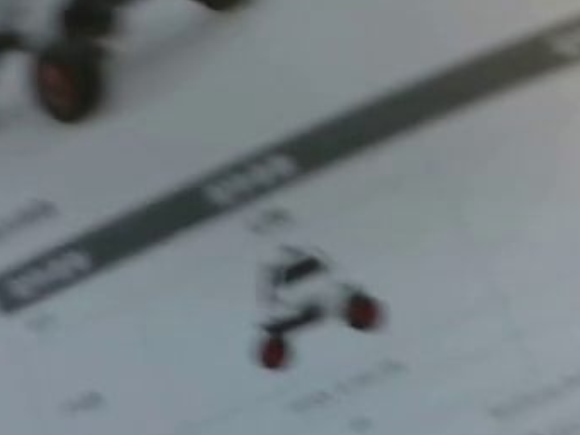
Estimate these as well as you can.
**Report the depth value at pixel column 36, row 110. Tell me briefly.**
Close to 0.256 meters.

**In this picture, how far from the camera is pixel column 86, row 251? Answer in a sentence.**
It's 0.246 meters away.

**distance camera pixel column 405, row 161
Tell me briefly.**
Estimated at 0.237 meters.

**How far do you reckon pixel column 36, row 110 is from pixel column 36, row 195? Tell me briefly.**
Looks like 0.021 meters.

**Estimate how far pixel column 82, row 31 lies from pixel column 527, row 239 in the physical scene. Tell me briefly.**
Somewhere around 0.120 meters.

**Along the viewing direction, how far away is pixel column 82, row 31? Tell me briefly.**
Depth: 0.259 meters.

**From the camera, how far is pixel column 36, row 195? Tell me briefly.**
Roughly 0.251 meters from the viewpoint.

